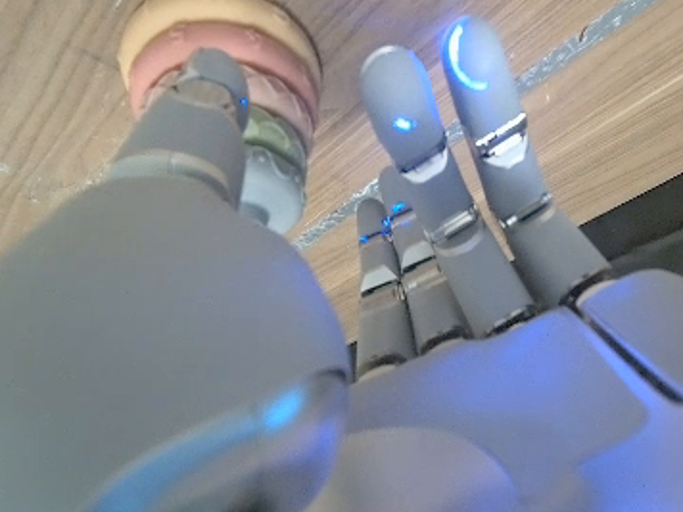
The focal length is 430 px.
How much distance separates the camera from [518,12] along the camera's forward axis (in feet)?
0.73

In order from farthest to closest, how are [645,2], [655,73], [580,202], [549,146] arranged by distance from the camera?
[580,202] > [549,146] > [655,73] > [645,2]

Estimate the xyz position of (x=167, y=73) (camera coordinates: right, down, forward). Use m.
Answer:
(-0.068, -0.069, 0.195)

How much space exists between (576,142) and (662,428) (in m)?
0.34

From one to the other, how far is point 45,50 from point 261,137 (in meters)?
0.11

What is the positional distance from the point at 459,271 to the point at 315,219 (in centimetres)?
27.4

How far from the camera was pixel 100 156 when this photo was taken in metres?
0.29

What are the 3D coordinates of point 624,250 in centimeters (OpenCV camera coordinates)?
(30.6, -0.5, 41.2)

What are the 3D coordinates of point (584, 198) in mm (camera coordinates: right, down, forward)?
(251, -54, 402)

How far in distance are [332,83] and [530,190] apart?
179 millimetres

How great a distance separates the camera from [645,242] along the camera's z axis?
399 mm

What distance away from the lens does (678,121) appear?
1.034ft

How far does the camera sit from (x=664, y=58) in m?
0.26

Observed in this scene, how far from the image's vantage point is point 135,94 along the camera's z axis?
210mm

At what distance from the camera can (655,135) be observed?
0.33 metres

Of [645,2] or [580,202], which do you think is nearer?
[645,2]

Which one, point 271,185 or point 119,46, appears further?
point 119,46

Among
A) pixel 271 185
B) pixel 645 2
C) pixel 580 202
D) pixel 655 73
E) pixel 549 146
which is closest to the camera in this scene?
pixel 271 185

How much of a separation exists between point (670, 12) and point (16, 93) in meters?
0.36

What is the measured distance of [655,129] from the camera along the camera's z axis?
32.1 cm

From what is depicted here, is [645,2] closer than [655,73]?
Yes

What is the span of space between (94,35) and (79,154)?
8.1cm

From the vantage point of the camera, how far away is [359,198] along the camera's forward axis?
1.162 feet
